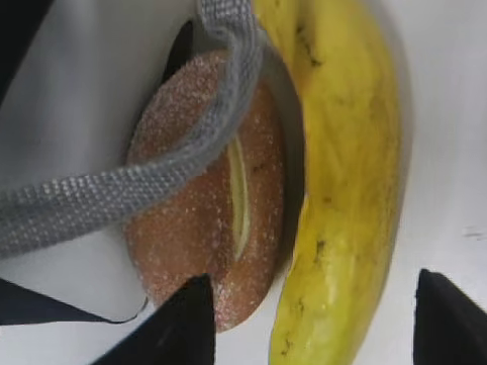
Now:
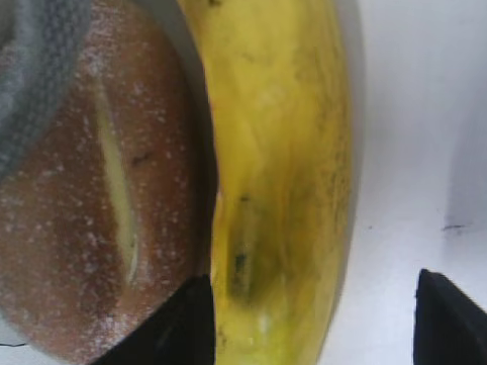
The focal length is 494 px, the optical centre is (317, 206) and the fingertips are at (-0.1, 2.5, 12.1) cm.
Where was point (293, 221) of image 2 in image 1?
[361, 218]
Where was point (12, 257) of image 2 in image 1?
[164, 231]
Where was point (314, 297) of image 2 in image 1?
[371, 279]
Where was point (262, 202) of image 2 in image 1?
[340, 204]
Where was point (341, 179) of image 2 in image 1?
[393, 193]
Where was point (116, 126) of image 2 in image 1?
[243, 145]
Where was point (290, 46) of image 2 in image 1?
[368, 95]
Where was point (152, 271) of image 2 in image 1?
[258, 249]
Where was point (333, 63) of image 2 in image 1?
[394, 110]
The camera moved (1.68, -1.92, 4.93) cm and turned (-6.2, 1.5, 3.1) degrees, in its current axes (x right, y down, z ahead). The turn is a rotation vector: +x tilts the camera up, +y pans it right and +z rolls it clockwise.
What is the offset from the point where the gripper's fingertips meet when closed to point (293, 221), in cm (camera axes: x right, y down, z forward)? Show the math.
Match in image 1: (361, 218)
Lens distortion: small
Without the rotation = (361, 218) rotated by (6.2, -1.5, -3.1) degrees = (347, 162)
Shift in y = 162 − 221 = -59 px
Pixels from centre = 162 − 206 = -44 px
Depth = (focal length × move down − pixels from centre × move ahead) ÷ shift = (494 × (-1.92) − (-44) × 4.93) ÷ (-59) = (-948.48 − (-216.92)) ÷ (-59) = -731.56 ÷ (-59) = 12.4 cm
Right of the camera = (x − centre x) × depth ÷ focal length = (293 − 317) × 12.4 ÷ 494 = -0.6 cm
Down from the camera = (y − centre y) × depth ÷ focal length = (221 − 206) × 12.4 ÷ 494 = 0.4 cm
Offset = (right, down, depth) − fingertips = (-0.6, 0.4, 12.4) − (-0.1, 2.5, 12.1) = (-0.5, -2.1, 0.3) cm
Is that point where the fingertips would close? no
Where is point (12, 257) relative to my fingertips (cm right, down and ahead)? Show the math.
Match in image 1: (164, 231)
Lens distortion: small
Without the rotation = (164, 231) rotated by (6.2, -1.5, -3.1) degrees = (150, 186)
Shift in x = 150 − 12 = 138 px
Pixels from centre = 150 − 317 = -167 px
Depth = (focal length × move right − pixels from centre × move ahead) ÷ shift = (494 × 1.68 − (-167) × 4.93) ÷ 138 = (829.92 − (-823.31)) ÷ 138 = 1653.23 ÷ 138 = 12.0 cm
Right of the camera = (x − centre x) × depth ÷ focal length = (12 − 317) × 12.0 ÷ 494 = -7.4 cm
Down from the camera = (y − centre y) × depth ÷ focal length = (257 − 206) × 12.0 ÷ 494 = 1.2 cm
Offset = (right, down, depth) − fingertips = (-7.4, 1.2, 12.0) − (-0.1, 2.5, 12.1) = (-7.3, -1.3, -0.1) cm
Is that point where the fingertips would close? no
